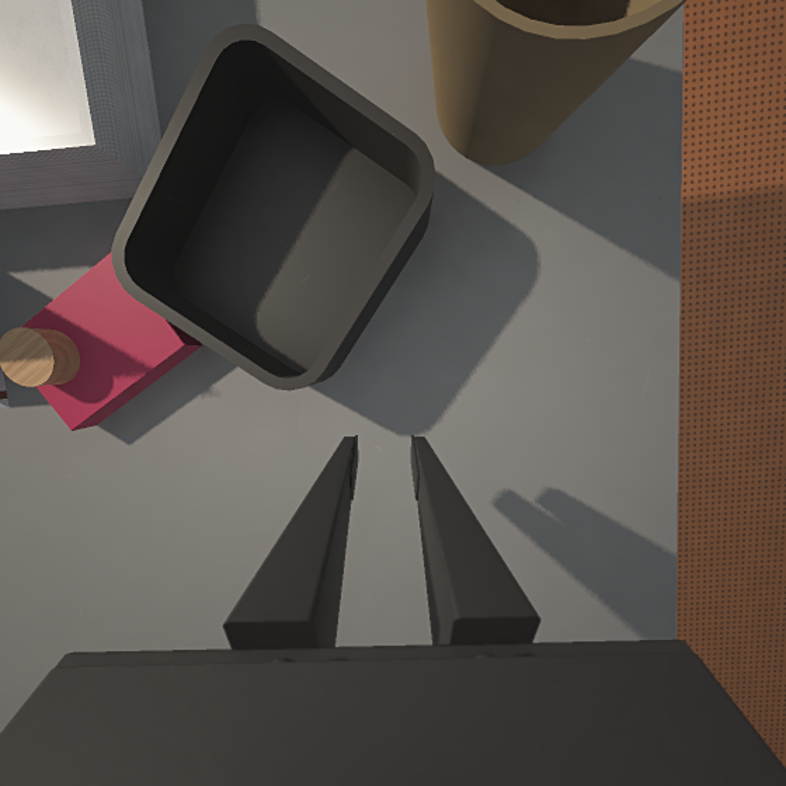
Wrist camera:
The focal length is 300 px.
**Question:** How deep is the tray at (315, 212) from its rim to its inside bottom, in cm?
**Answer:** 3

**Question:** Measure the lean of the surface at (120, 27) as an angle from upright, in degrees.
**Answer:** 0

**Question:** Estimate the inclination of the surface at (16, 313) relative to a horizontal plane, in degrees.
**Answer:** 0

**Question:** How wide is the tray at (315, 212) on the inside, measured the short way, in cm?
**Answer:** 10

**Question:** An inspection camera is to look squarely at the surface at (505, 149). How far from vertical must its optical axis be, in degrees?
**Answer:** 80

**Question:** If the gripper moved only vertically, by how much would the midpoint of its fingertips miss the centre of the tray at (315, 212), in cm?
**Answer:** 11

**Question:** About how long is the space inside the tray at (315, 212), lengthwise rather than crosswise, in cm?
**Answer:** 11

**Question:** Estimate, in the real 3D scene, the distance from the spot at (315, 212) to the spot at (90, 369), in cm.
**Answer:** 15

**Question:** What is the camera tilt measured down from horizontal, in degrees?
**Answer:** 82

